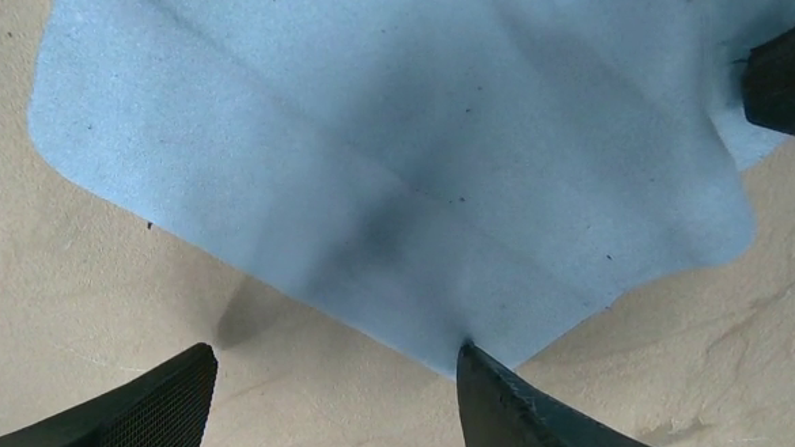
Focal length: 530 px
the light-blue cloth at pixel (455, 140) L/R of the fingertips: right
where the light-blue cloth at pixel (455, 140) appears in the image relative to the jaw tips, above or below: above
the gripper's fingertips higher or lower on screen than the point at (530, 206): lower
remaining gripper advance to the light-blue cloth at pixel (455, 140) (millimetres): 11
